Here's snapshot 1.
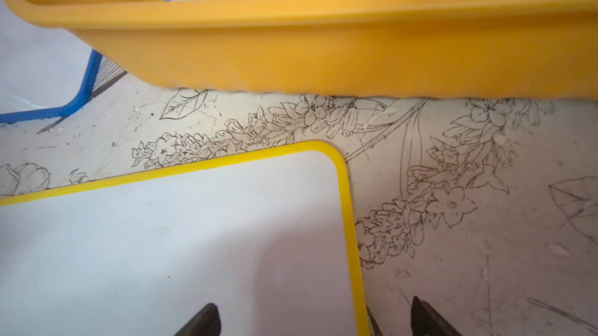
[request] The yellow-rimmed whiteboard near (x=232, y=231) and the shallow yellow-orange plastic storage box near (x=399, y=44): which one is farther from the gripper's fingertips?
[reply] The shallow yellow-orange plastic storage box
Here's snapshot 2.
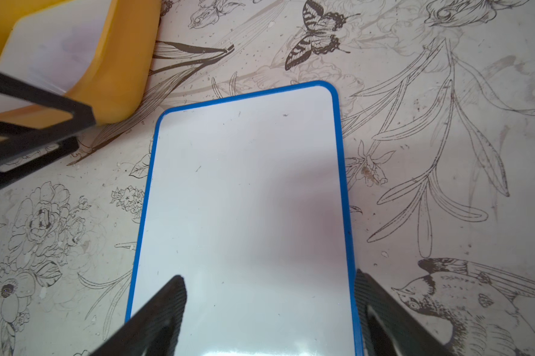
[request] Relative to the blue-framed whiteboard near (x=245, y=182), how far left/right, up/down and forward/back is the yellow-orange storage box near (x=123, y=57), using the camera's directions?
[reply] 14.0 cm to the left / 13.0 cm up / 2.4 cm forward
